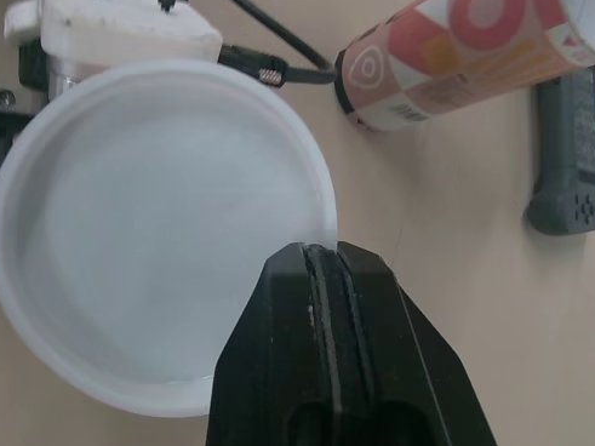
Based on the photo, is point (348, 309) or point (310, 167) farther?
point (310, 167)

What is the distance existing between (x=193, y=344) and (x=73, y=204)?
4.0 cm

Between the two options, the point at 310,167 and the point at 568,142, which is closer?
the point at 310,167

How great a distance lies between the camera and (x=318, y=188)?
104mm

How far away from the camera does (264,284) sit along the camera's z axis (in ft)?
0.24

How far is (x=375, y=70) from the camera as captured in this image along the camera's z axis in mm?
273

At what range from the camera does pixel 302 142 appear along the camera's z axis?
0.10 meters

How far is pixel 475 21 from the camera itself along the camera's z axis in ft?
0.71

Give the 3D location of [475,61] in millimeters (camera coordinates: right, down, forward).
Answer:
(84, -77, 228)

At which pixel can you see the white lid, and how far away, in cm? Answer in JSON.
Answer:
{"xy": [150, 234], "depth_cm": 10.3}

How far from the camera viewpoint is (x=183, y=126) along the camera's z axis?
10.0 centimetres

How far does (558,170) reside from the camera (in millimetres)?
393

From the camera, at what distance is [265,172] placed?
10.4cm

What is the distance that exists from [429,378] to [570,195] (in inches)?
14.99

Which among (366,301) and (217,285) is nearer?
(366,301)

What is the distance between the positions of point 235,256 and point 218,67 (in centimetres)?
4.0

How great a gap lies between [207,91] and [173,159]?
0.02 m

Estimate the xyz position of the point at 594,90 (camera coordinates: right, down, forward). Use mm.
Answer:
(264, -118, 431)
